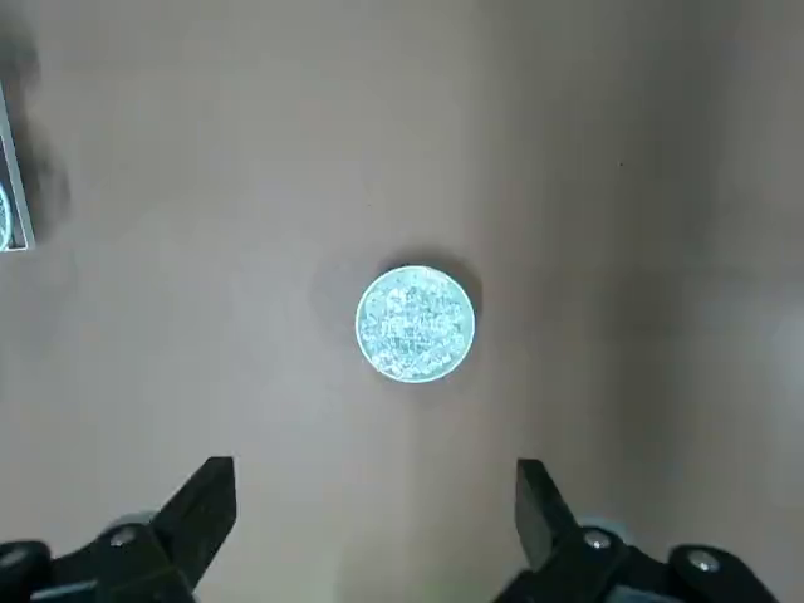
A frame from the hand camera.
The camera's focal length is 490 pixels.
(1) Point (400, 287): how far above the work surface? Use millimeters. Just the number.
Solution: 40
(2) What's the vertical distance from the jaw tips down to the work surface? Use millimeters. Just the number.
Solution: 451
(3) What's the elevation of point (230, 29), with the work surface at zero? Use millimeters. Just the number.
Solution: 0
